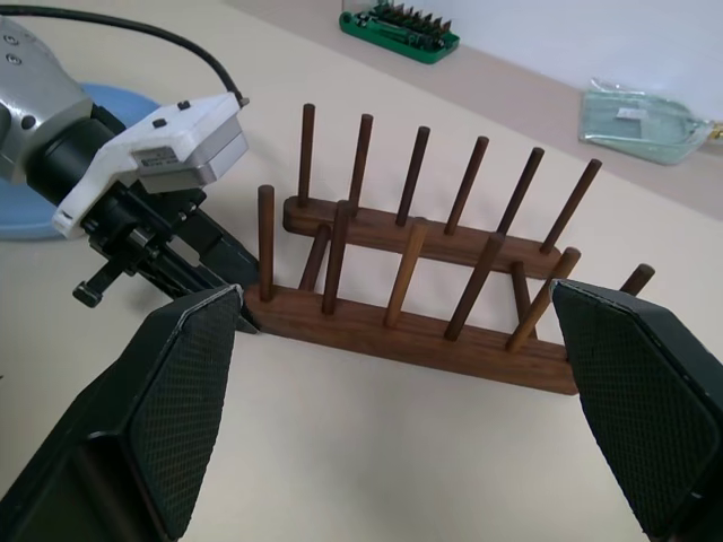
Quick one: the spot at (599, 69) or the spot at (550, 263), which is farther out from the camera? the spot at (599, 69)
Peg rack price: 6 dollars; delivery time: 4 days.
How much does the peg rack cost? 6 dollars.
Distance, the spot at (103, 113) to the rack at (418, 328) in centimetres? around 20.7 cm
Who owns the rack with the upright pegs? I can't tell from the photo who owns it.
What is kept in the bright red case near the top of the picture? The case near the top is green rather than red, and it holds a row of small pointed bits.
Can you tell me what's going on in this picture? A brown wooden rack with upright pegs sits on a pale table, with another robot arm's black gripper at its left end, dark gripper jaws in the foreground, and a green bit case and a pale green item in clear wrapping behind.
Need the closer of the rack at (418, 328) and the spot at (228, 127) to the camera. the spot at (228, 127)
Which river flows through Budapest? The Danube flows through Budapest.
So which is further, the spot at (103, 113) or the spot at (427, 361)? the spot at (427, 361)
